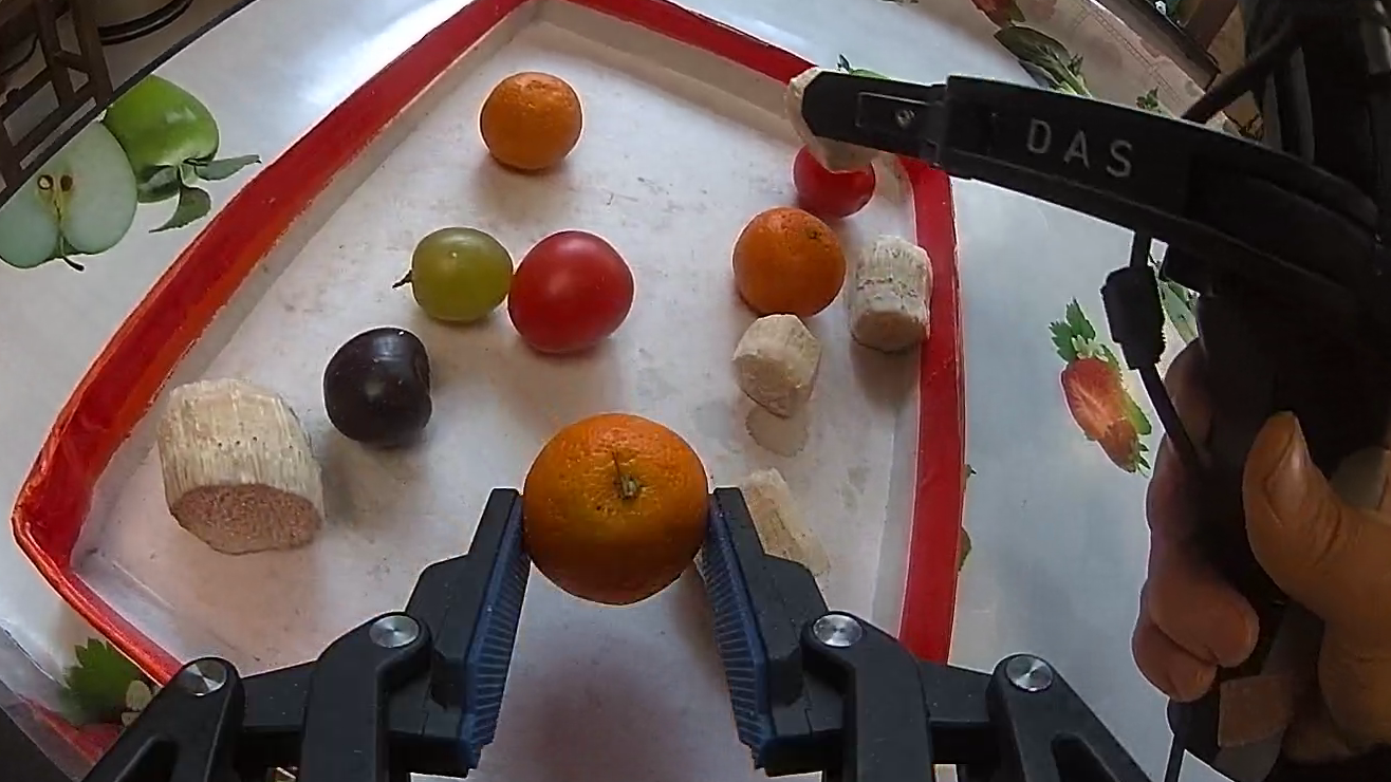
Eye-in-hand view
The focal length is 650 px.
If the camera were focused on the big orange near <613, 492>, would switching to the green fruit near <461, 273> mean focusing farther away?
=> yes
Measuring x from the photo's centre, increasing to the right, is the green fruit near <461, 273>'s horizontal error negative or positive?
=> negative
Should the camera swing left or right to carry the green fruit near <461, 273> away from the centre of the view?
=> right
